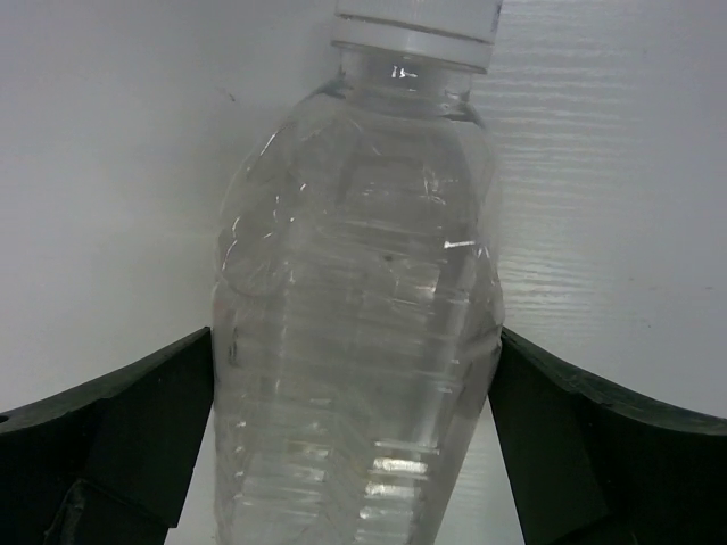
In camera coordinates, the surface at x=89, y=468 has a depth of 79 millimeters.
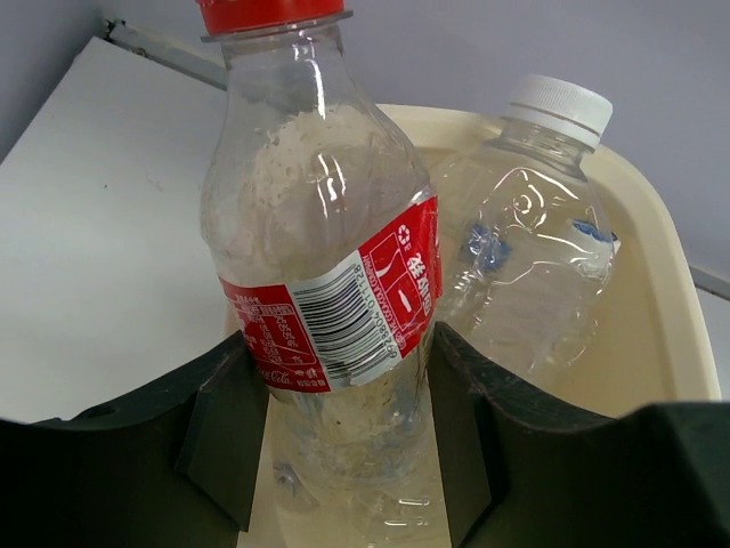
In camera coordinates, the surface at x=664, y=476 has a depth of 35 millimeters.
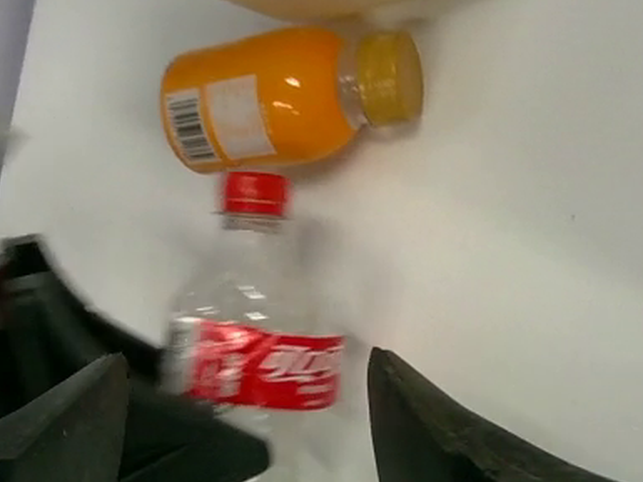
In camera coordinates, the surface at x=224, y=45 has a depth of 309 millimeters.
